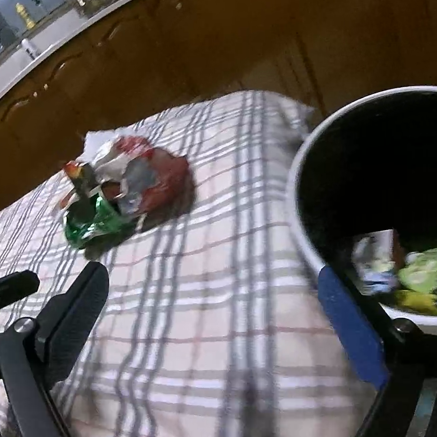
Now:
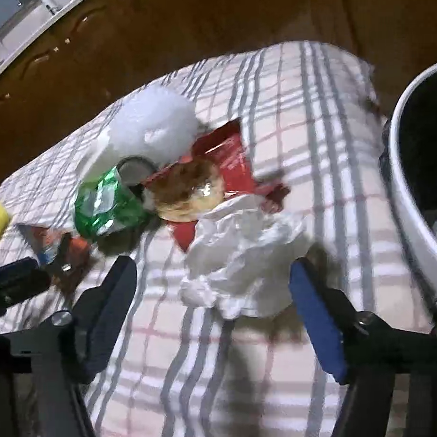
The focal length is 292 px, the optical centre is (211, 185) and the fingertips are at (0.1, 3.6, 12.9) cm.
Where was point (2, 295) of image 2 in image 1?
out of view
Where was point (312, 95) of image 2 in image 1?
[242, 143]
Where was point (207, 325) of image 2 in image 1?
[152, 329]
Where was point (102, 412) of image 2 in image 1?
[71, 406]
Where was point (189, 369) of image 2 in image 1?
[137, 364]
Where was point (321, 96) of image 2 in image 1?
[250, 143]
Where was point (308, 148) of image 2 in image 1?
[233, 189]
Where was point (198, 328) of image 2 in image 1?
[145, 331]
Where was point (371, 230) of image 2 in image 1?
[274, 251]
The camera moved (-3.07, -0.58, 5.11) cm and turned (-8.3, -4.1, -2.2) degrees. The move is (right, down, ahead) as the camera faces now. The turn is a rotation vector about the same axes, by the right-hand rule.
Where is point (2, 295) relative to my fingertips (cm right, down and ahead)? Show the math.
Same point in image 1: out of view, so can't triangulate
Estimated depth ~ 15.2 cm
Right of the camera ~ -14.3 cm
Down from the camera ~ 7.5 cm
Offset = (right, down, depth) - fingertips = (-14.3, 7.5, 15.2) - (0.1, 3.6, 12.9) = (-14.4, 3.9, 2.3) cm
Between the fingers? no
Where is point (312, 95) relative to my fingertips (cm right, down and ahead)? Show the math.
Same point in image 1: (242, 143)
Lens distortion: too large to triangulate
Estimated depth ~ 22.8 cm
Right of the camera ~ 8.5 cm
Down from the camera ~ -7.6 cm
Offset = (right, down, depth) - fingertips = (8.5, -7.6, 22.8) - (0.1, 3.6, 12.9) = (8.4, -11.2, 9.9) cm
Between the fingers? no
